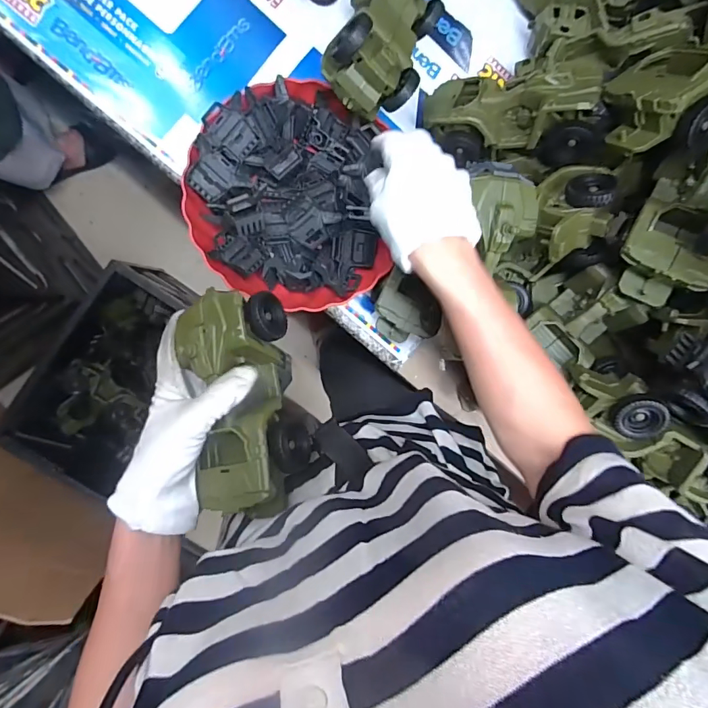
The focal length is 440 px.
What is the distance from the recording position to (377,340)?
0.553 meters

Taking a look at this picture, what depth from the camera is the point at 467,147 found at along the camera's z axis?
1.572 feet

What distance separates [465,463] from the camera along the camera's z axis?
16.98 inches

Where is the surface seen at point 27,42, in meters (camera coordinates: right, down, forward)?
(-0.354, -0.339, 0.448)

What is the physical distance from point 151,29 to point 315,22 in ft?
0.612

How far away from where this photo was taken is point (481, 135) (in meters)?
0.469

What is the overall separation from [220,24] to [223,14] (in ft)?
0.035

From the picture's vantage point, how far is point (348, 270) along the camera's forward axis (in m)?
0.511

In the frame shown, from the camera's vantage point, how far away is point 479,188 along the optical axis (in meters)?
0.394

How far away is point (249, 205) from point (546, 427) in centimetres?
36.0

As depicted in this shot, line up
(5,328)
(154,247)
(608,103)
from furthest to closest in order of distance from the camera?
(154,247), (5,328), (608,103)

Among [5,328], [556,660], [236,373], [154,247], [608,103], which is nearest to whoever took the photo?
[556,660]

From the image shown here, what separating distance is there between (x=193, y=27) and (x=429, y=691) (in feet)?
2.028

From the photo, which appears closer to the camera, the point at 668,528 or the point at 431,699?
the point at 431,699

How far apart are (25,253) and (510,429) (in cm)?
91.7

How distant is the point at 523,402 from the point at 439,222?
0.160 m

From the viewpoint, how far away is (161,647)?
246mm

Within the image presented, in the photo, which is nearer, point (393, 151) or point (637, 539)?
point (637, 539)

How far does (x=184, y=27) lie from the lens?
0.472 meters

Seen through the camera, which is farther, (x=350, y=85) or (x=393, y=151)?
(x=350, y=85)

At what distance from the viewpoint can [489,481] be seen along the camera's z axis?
0.434m

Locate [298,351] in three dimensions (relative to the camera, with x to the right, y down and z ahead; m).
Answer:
(-0.154, -0.011, 1.219)

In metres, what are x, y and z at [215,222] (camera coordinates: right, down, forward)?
(-0.155, -0.148, 0.477)
